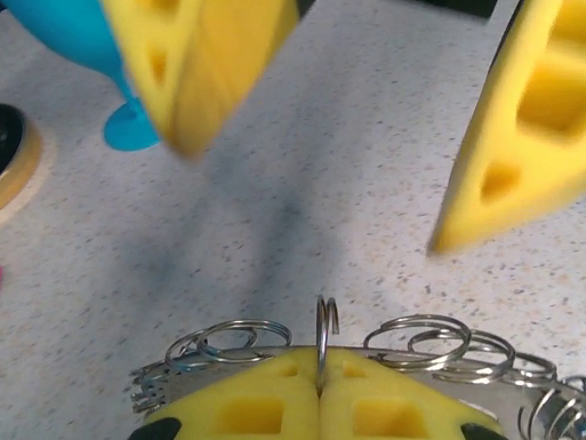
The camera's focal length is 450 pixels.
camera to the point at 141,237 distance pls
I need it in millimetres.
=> 327mm
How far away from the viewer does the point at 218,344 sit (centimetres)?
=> 27.0cm
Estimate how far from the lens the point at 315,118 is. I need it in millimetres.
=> 365mm
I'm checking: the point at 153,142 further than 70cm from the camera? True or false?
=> false
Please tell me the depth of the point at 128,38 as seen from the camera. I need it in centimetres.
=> 8.1cm
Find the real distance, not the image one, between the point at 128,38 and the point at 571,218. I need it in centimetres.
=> 27.6cm
